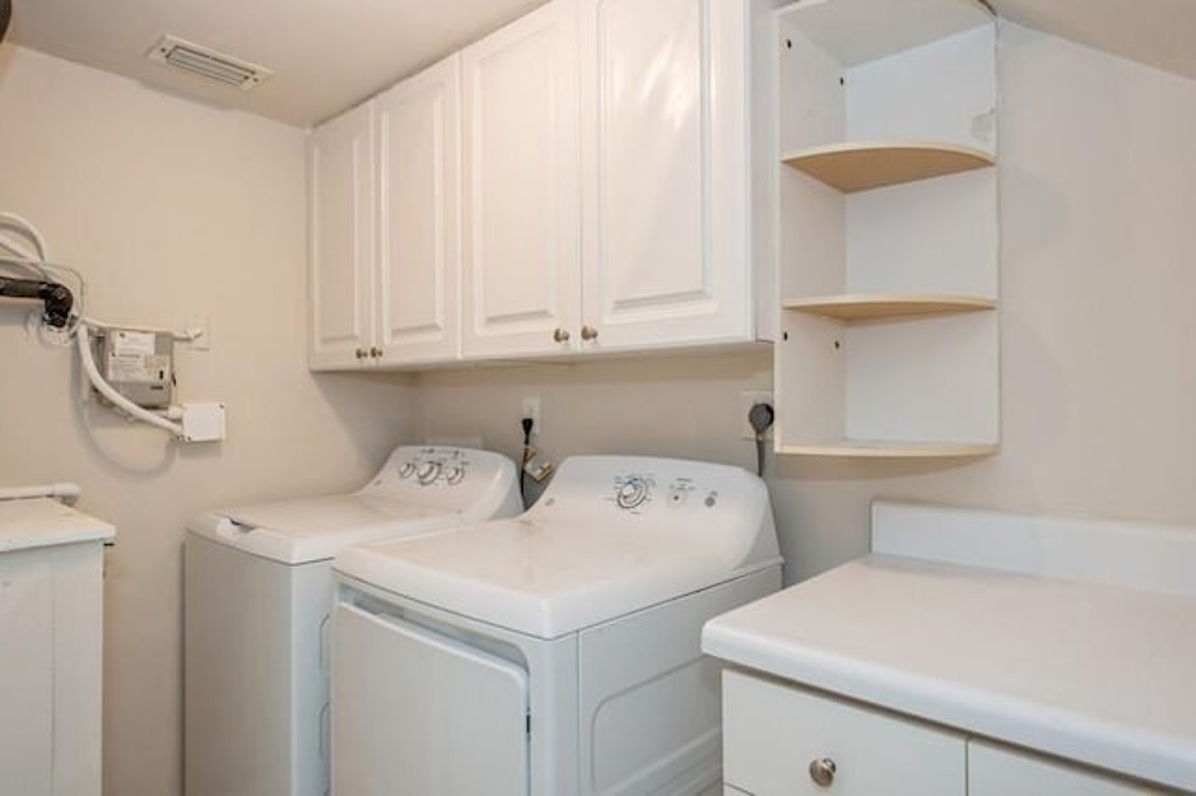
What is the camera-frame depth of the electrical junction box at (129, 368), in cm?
203.5
